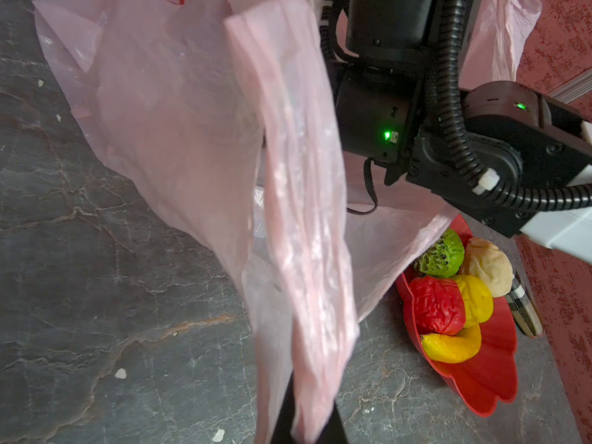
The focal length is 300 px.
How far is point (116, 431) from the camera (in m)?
0.182
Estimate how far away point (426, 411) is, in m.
0.340
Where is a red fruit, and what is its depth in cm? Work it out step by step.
Location: (437, 297)
Edges: (413, 309), (463, 302)
Size in the image = sqrt((463 - 413)^2 + (309 - 302)^2) = 50 px
Real size: about 5.6 cm
Depth = focal length * real size / size in the image = 300 * 5.6 / 50 = 33.6 cm
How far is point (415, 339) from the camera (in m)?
0.309
